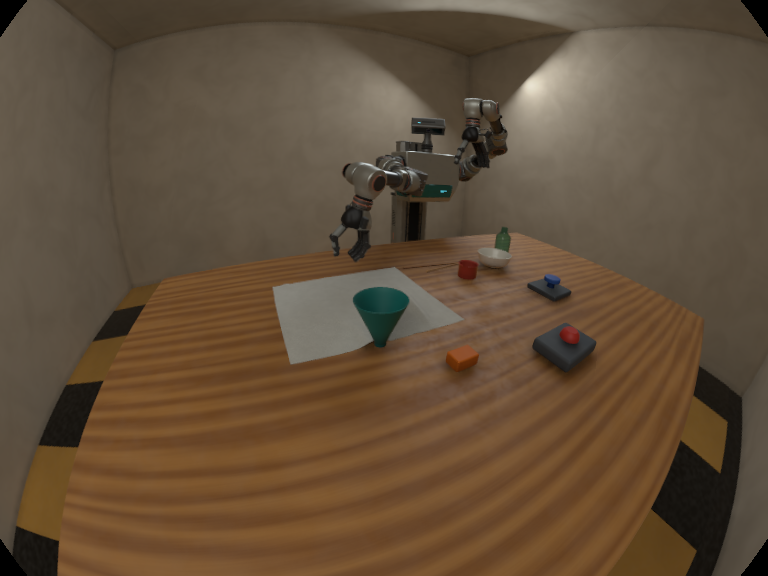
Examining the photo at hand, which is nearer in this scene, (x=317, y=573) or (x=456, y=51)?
(x=317, y=573)

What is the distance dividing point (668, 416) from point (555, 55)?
11.661ft

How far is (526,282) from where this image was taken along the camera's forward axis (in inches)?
35.93

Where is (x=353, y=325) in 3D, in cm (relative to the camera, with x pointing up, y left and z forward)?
(-8.8, 7.2, 64.5)

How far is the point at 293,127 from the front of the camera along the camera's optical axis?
2630 millimetres

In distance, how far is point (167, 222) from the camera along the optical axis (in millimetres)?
2395

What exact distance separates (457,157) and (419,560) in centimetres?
112.3

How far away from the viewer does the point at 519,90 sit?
2.53 m

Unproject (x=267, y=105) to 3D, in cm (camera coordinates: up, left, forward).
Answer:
(200.9, 128.2, 239.2)

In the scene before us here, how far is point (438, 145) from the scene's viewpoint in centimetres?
346.7

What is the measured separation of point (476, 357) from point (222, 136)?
319.2 cm

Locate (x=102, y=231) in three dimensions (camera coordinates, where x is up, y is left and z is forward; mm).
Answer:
(592, 2950, 1769)

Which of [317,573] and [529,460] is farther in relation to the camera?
[529,460]

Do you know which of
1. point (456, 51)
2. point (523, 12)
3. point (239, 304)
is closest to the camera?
point (239, 304)

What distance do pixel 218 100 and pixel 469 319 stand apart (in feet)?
10.64

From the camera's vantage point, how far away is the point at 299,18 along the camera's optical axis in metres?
1.95

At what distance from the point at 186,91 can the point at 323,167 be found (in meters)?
1.92

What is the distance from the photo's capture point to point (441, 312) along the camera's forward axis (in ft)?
2.35

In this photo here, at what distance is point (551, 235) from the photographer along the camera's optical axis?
274.4cm

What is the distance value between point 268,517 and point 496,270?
3.373ft

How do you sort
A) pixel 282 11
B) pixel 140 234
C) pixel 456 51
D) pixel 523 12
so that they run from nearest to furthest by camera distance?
pixel 523 12 → pixel 282 11 → pixel 140 234 → pixel 456 51

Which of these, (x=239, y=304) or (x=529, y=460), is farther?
(x=239, y=304)

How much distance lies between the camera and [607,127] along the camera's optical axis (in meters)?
1.75
